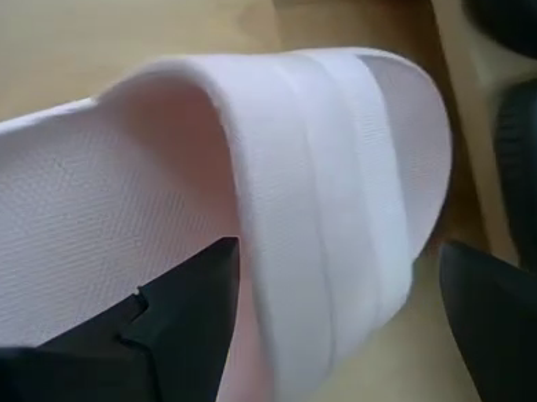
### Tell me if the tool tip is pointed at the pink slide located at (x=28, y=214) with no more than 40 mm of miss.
No.

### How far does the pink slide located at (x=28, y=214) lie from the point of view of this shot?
129 mm.

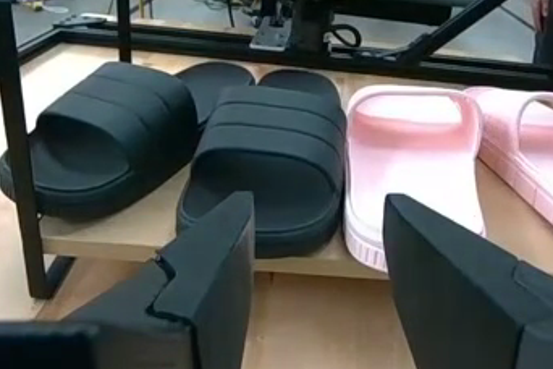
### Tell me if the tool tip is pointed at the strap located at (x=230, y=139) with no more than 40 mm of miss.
No.

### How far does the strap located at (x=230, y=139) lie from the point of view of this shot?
316 mm.

